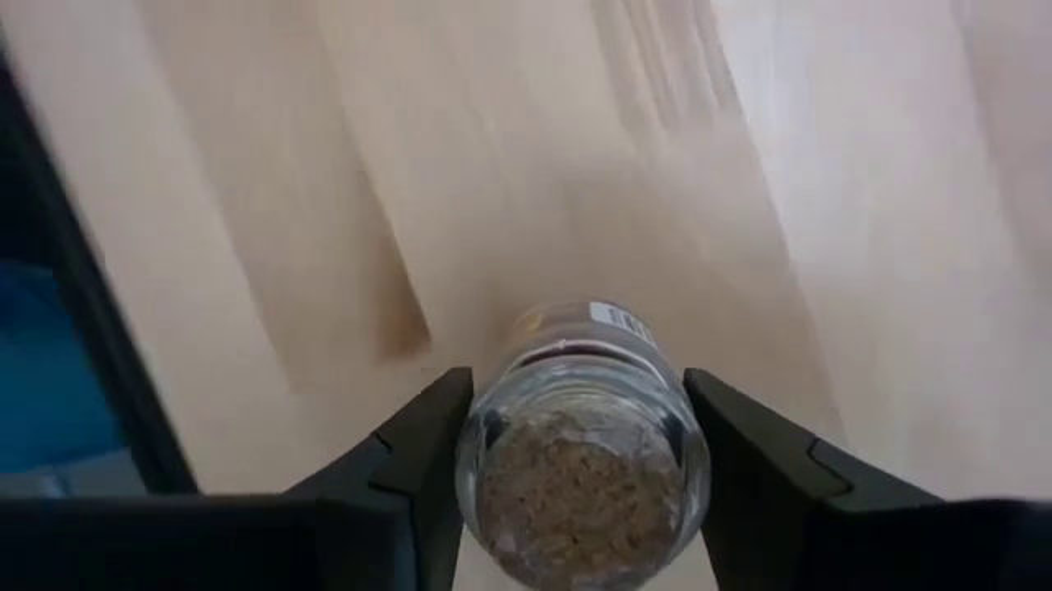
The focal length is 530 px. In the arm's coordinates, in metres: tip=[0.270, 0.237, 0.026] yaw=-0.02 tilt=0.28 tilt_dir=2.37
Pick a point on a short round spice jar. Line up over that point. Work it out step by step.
Short round spice jar: at (579, 447)
Going straight down, the gripper lands at: (579, 388)
Gap right in the image ≈ 0.005 m
Gap up in the image ≈ 0.004 m
Image right, in the arm's axes = (cos(yaw), sin(yaw)) = (cos(-0.02), sin(-0.02)) = (1.000, -0.020)
Image up, in the arm's axes = (-sin(yaw), cos(yaw)) = (0.020, 1.000)
Move = gap right × image right + gap up × image up = 0.005 × (1.000, -0.020) + 0.004 × (0.020, 1.000) = (0.005, 0.004) m
New position = tip + move = (0.270, 0.237) + (0.005, 0.004) = (0.275, 0.241) m
Length of the move = √(0.005² + 0.004²) = 0.006 m
Lined up to begin with (within 0.02 m)? 0.006 < 0.02, so yes
